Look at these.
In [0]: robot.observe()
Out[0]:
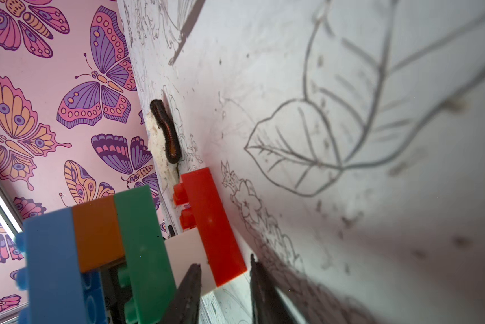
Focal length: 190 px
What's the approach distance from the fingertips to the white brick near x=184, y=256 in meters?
0.009 m
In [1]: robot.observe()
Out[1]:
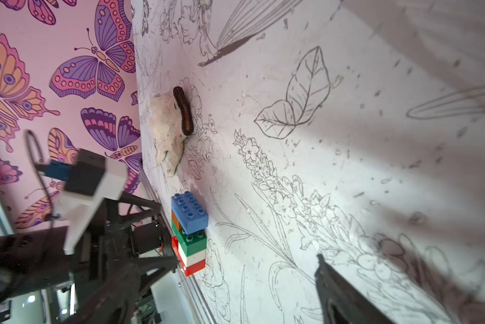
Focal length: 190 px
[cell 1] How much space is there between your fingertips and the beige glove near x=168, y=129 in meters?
0.271 m
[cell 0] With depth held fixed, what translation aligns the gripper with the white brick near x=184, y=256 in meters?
0.022 m to the left and 0.002 m up
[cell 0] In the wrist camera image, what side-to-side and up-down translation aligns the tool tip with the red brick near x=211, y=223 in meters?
0.009 m to the left and 0.010 m up
